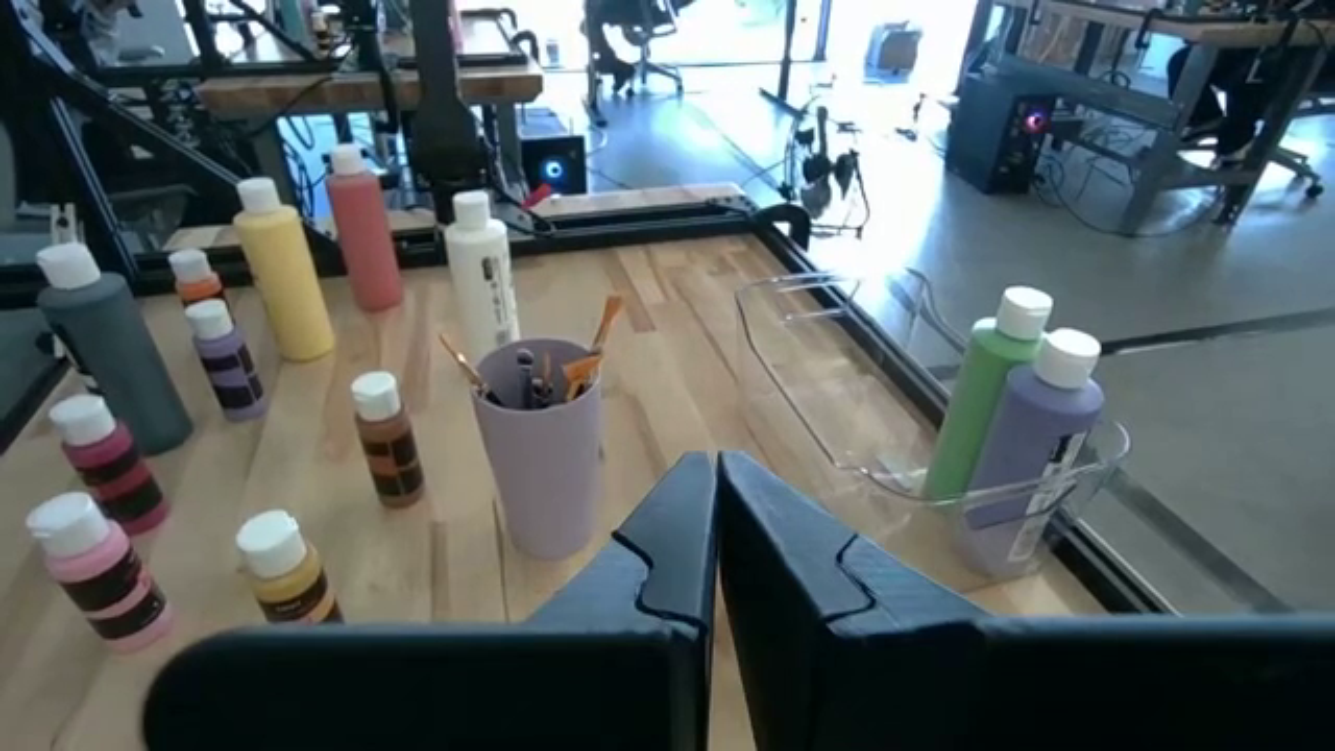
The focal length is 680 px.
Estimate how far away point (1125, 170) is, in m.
3.058
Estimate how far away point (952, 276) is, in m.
2.558
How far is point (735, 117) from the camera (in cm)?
412.0
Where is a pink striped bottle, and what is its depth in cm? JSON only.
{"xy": [94, 564], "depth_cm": 34.8}
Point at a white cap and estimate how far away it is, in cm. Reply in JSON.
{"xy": [272, 543], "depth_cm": 32.7}
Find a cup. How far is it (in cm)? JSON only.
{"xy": [539, 441], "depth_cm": 37.2}
